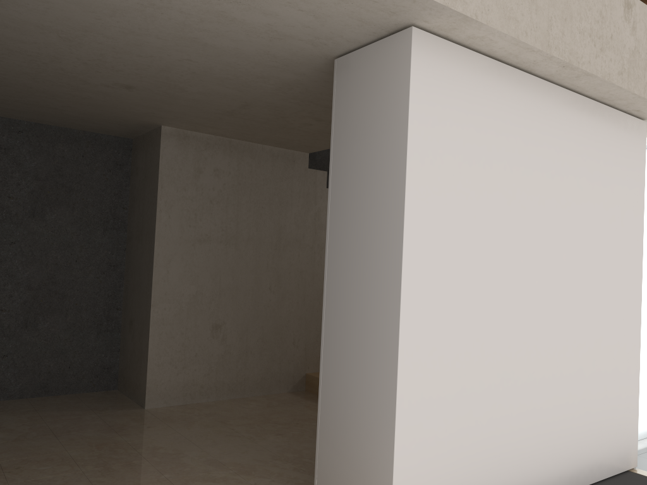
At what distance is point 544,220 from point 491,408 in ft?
3.72

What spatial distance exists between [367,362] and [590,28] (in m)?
2.26

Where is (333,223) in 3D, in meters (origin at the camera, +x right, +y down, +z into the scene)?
(0.06, -0.10, 3.03)

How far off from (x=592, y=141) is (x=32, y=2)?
10.8 ft

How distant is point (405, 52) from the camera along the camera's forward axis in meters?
2.66

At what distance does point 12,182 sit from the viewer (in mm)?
4982

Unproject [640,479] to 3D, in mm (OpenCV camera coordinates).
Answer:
(2127, 1593, 3761)

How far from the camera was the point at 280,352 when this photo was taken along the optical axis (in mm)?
5712

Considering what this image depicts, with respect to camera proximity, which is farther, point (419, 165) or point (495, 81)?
point (495, 81)

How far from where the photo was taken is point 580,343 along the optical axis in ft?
11.6

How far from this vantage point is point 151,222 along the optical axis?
5.04 metres

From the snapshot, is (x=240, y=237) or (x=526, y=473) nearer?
(x=526, y=473)

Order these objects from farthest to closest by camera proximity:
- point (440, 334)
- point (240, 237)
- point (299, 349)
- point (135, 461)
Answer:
1. point (299, 349)
2. point (240, 237)
3. point (135, 461)
4. point (440, 334)

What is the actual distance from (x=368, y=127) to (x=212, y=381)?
131 inches

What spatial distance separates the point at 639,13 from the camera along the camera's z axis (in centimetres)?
352

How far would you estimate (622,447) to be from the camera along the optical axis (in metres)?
3.84

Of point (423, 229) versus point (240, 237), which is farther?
point (240, 237)

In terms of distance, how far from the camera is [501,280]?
9.98 feet

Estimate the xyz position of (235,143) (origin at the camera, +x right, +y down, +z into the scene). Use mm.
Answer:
(-845, -955, 5411)

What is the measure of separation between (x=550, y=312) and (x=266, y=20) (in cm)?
228

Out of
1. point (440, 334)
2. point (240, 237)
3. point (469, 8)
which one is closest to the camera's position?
point (469, 8)

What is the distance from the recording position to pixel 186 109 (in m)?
4.39

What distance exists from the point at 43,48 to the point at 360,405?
266 centimetres
